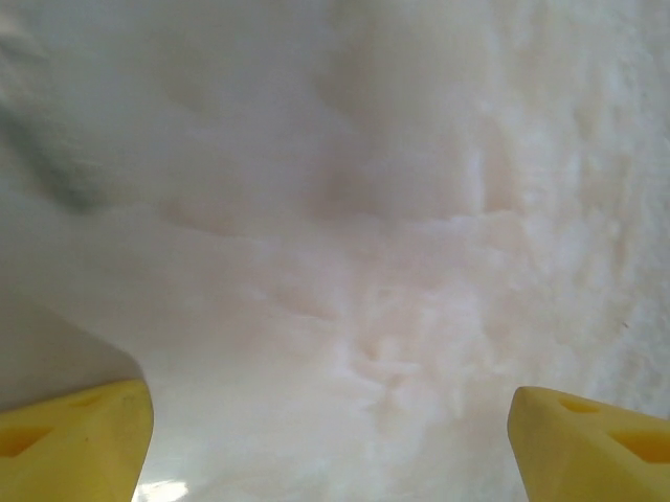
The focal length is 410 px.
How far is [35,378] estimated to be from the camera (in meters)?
0.079

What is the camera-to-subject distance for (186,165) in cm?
9.0

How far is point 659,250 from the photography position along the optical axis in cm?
32.8

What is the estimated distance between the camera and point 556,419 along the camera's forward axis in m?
0.076

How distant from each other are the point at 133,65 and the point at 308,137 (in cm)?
4.3

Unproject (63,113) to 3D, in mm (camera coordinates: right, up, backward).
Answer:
(-48, 26, -74)

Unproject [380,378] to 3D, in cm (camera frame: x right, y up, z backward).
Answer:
(1.8, -4.3, -14.3)

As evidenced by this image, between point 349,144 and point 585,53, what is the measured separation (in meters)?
0.152

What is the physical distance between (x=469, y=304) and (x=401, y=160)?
0.073 metres

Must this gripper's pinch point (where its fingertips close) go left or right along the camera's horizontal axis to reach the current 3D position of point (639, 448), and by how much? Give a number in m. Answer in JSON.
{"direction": "right", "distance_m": 0.054}

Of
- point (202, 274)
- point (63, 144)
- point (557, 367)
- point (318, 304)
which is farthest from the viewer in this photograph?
point (557, 367)

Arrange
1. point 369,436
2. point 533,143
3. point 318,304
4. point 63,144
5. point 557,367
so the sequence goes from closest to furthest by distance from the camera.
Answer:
point 63,144 < point 318,304 < point 369,436 < point 533,143 < point 557,367

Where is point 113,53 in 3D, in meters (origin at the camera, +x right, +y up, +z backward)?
(-0.041, 0.038, -0.077)

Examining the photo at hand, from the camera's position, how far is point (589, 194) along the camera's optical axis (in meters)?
0.224

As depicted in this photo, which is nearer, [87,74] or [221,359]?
[87,74]

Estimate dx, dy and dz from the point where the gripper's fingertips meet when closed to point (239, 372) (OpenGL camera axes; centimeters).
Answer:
(-2.4, 0.3, -1.4)

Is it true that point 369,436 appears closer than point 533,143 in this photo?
Yes

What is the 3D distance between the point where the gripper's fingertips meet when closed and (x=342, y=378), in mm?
39

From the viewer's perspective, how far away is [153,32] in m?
0.081

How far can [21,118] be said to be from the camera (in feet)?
0.232

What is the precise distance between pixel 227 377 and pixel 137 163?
5.6 cm

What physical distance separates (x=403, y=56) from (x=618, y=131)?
0.591 feet

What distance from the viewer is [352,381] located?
0.442ft

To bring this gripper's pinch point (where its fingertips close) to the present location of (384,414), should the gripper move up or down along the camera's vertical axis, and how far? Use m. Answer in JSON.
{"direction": "down", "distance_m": 0.024}

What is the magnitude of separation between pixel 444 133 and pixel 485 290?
2.83 inches

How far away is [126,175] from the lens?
83 mm

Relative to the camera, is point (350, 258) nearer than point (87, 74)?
No
